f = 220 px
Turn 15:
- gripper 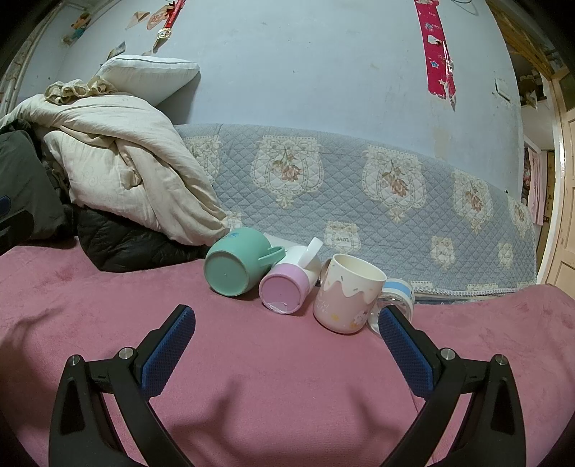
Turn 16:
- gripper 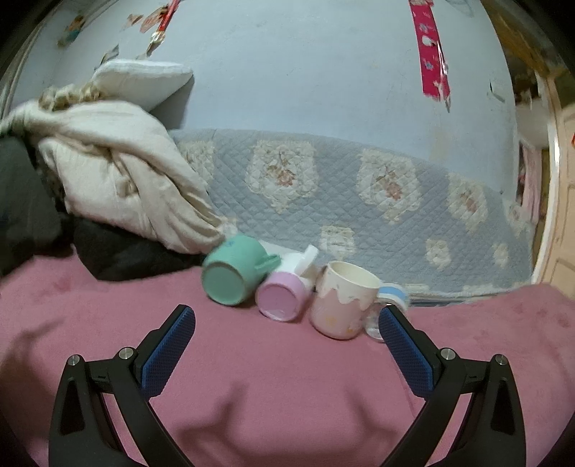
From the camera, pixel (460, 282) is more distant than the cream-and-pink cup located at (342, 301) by 21 centimetres.
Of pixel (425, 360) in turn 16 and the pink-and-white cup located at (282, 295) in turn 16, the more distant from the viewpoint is the pink-and-white cup located at (282, 295) in turn 16.
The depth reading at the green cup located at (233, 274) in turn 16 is 29 centimetres.
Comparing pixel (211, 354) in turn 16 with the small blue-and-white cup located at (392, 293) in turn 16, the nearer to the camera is pixel (211, 354) in turn 16.
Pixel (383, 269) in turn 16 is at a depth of 50 centimetres.
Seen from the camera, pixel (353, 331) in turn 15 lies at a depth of 28 centimetres.
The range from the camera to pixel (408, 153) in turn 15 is 52 centimetres.
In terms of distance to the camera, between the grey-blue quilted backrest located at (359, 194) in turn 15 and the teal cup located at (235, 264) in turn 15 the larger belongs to the grey-blue quilted backrest.
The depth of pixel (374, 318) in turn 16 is 31 centimetres.
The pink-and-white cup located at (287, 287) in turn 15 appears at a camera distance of 29 centimetres.
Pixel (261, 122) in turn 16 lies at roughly 62 centimetres from the camera.
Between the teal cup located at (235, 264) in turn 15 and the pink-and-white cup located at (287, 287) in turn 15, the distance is 8 centimetres.
